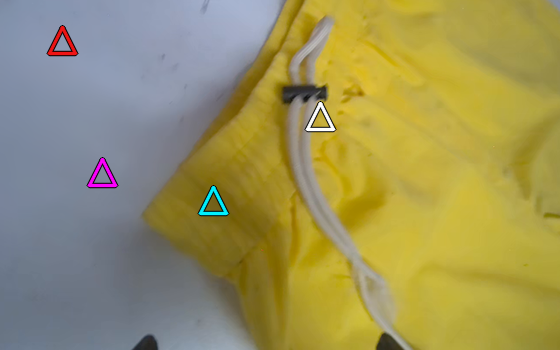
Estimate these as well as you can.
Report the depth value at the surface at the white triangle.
6.4 inches
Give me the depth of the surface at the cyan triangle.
5.4 inches
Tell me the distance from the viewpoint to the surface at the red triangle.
5.4 inches
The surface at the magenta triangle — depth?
5.3 inches
